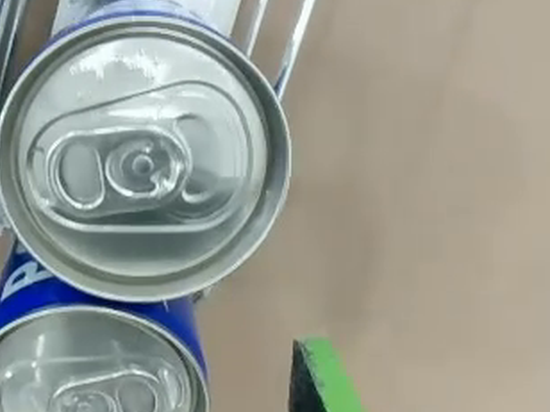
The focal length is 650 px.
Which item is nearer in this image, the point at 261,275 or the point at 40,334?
the point at 40,334

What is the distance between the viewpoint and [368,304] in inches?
11.91

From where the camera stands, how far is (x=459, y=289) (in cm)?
31.3

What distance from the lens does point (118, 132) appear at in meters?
0.105

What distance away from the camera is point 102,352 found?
120mm

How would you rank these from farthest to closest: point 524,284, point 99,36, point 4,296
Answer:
point 524,284 > point 4,296 > point 99,36

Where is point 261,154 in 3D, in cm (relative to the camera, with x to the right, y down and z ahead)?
(-0.2, -0.9, 11.4)

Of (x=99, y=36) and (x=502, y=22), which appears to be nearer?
(x=99, y=36)

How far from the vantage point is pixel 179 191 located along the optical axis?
111 millimetres

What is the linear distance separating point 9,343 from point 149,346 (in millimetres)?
27

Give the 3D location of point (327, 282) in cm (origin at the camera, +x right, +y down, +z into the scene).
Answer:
(2.4, 3.5, 29.3)

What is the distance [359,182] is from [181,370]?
0.548 ft

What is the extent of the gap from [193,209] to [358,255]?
18.7cm

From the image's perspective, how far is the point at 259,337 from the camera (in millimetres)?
295

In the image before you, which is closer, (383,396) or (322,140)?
(322,140)

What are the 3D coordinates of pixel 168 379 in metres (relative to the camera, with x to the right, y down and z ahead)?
(-0.021, 0.035, 0.127)

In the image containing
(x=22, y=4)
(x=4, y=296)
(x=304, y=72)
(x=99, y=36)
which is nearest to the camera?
(x=99, y=36)

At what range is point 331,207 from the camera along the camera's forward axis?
0.279 meters

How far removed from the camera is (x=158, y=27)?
10.3 cm

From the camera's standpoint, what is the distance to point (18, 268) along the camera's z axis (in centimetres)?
13.3

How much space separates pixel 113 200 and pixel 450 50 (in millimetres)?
199

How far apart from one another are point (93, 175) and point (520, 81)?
23.1cm
